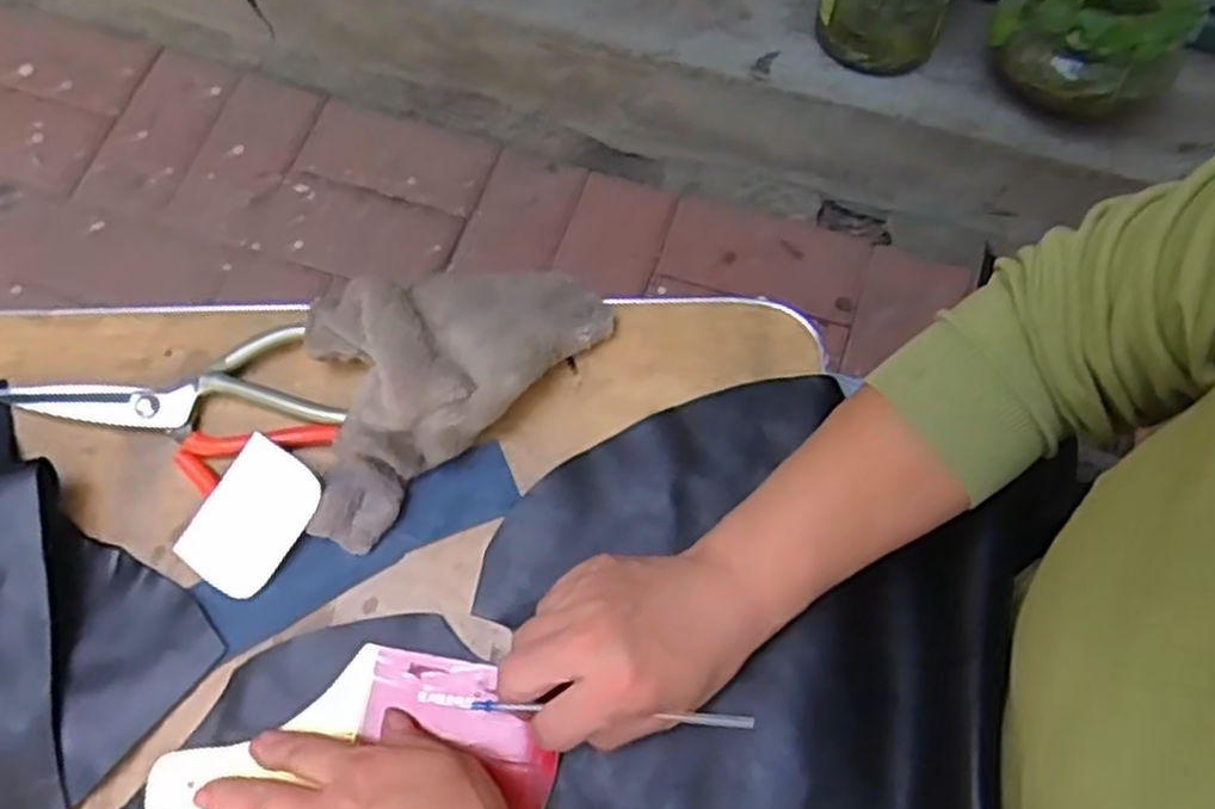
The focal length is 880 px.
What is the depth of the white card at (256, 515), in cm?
43.9
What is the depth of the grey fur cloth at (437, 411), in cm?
45.0
